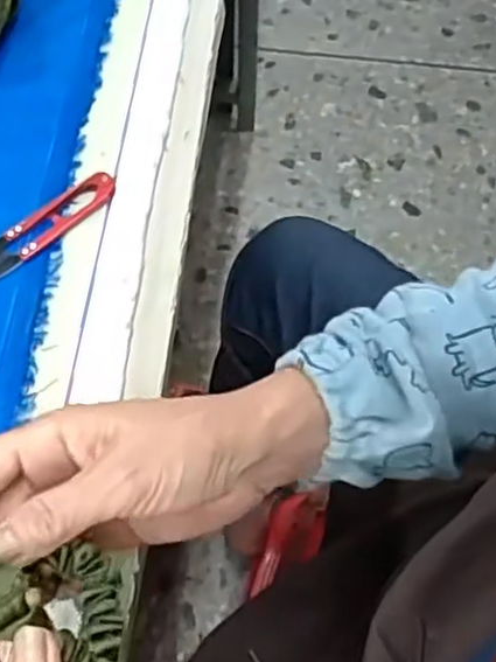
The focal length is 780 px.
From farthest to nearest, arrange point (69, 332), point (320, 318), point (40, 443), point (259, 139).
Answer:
point (259, 139)
point (320, 318)
point (69, 332)
point (40, 443)

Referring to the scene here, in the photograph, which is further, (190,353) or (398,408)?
(190,353)

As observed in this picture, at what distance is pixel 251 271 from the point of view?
2.327 feet

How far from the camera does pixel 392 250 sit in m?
1.347

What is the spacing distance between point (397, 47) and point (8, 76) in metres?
1.253

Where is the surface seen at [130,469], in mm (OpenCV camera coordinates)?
(-43, 51, 293)

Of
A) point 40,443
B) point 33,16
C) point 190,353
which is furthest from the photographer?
point 190,353

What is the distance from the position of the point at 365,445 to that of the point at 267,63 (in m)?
1.343

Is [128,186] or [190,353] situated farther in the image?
[190,353]

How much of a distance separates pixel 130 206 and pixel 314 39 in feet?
4.166

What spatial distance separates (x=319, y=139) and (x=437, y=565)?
1.250 meters

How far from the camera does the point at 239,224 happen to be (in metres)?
1.363

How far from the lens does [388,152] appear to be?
144.9 centimetres

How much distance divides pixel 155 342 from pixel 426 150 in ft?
3.800

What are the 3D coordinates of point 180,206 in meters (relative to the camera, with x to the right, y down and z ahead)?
(-0.040, -0.074, 0.458)

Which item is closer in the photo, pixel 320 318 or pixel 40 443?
pixel 40 443

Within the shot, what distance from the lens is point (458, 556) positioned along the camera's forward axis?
291mm

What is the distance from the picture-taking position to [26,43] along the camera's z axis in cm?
51.7

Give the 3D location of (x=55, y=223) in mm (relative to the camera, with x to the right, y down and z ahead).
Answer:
(-110, -62, 444)

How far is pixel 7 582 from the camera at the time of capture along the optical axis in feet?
0.883

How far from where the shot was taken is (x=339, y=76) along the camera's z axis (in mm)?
1538

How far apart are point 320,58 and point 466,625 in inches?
56.01

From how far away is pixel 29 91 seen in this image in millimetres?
499
